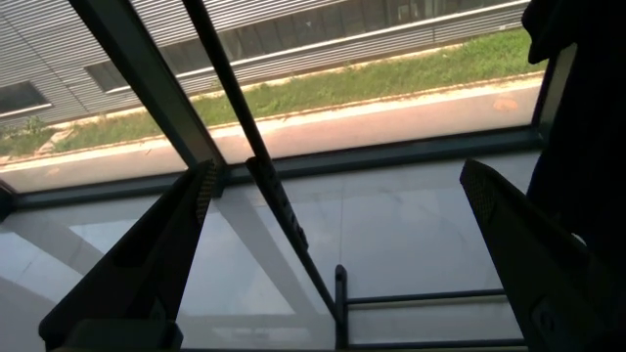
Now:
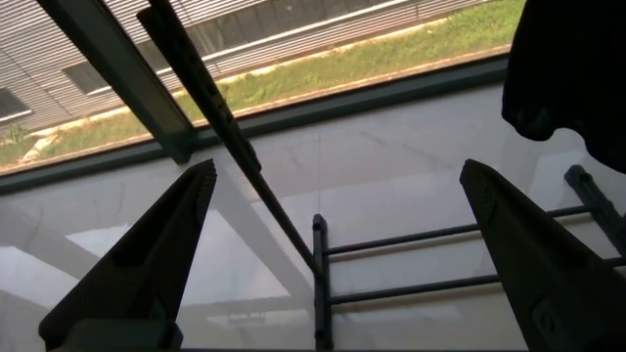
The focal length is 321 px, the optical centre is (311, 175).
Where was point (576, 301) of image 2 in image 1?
on the gripper
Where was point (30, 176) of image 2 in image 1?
[68, 194]
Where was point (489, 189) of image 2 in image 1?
on the gripper
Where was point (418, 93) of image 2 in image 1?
[435, 154]
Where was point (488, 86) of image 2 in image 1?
[500, 153]
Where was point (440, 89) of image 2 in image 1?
[456, 152]
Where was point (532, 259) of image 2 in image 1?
on the gripper
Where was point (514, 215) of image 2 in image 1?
on the gripper
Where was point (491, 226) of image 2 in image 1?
on the gripper
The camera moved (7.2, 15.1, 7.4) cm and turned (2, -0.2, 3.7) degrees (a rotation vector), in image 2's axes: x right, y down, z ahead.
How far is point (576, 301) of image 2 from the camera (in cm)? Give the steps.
Same point in image 1: it moves with the camera, so can't triangulate
Depth ≈ 11.5 cm
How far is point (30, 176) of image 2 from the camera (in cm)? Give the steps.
Same point in image 1: (68, 194)
Lens distortion: small
Corrected for the turn = (68, 194) rotated by (-2, 0.2, -3.7) degrees = (71, 221)
Disparity in y = 221 - 176 = 45 px
Pixels from centre = 221 - 175 = 46 px
Depth = (focal length × move down - pixels from centre × move ahead) / disparity = (321 × 15.1 - 46 × 7.4) / 45 = (4847.1 - 340.4) / 45 = 4506.7 / 45 = 100.1 cm
